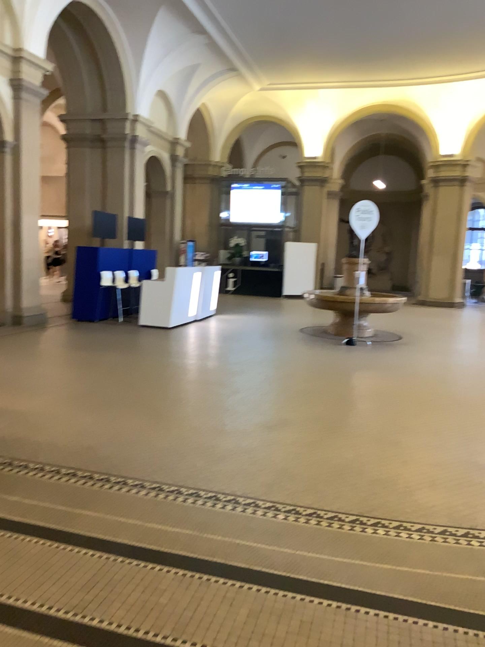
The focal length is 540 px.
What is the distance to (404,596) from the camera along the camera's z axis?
244 cm

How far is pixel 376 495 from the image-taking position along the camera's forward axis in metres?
3.46

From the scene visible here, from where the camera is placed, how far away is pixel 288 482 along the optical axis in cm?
361

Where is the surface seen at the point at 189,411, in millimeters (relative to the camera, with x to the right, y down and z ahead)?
(-478, 876, 4938)

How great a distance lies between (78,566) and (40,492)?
86 centimetres

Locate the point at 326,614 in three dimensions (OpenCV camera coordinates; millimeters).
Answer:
(360, 1271, 2299)

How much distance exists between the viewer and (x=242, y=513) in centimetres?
315

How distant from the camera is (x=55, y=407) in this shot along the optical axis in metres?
4.78

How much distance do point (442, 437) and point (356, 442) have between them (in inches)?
31.3

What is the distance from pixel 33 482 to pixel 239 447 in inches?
60.2

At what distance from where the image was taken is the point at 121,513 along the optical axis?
307cm

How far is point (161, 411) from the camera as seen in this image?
4883 millimetres

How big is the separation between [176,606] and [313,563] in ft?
2.40

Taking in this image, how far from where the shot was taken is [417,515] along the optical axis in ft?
10.5

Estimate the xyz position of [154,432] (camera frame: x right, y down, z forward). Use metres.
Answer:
(-0.72, 0.95, 4.41)

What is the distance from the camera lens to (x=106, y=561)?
259 centimetres
